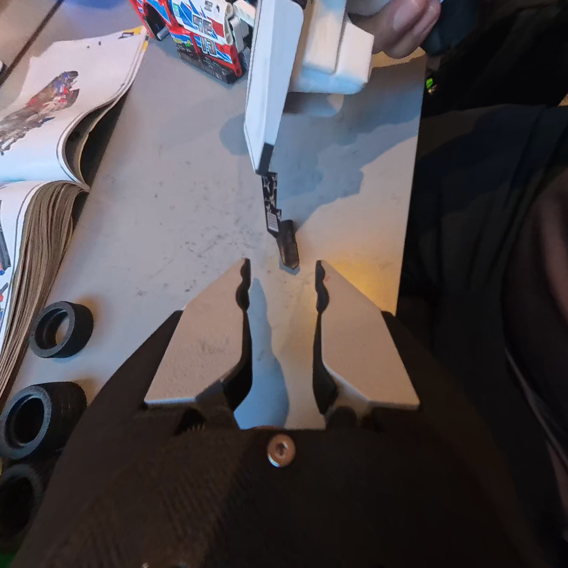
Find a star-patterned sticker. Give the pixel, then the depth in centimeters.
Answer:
(272, 199), 13.6 centimeters

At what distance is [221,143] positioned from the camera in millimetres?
219

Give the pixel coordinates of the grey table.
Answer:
(172, 215)

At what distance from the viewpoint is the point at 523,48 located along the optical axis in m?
0.52

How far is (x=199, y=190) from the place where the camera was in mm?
208

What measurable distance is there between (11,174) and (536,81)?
101.7cm

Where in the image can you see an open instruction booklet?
(61, 107)

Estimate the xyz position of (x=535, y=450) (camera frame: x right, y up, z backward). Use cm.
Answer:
(18.8, -12.4, -17.8)

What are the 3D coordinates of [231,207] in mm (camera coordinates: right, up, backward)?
(-43, 62, -195)

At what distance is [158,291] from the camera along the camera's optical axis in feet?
0.61

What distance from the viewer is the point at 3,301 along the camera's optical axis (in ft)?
0.62

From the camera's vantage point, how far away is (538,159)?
9.22 inches

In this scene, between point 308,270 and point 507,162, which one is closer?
point 308,270

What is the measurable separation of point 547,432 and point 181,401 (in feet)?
0.86

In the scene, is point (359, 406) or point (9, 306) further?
point (9, 306)

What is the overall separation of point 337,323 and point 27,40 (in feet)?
2.21

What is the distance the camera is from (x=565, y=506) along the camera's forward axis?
0.17 metres

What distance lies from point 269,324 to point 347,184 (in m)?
0.12

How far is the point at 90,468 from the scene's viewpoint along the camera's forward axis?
0.165ft

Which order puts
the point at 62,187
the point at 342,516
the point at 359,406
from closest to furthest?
the point at 342,516, the point at 359,406, the point at 62,187
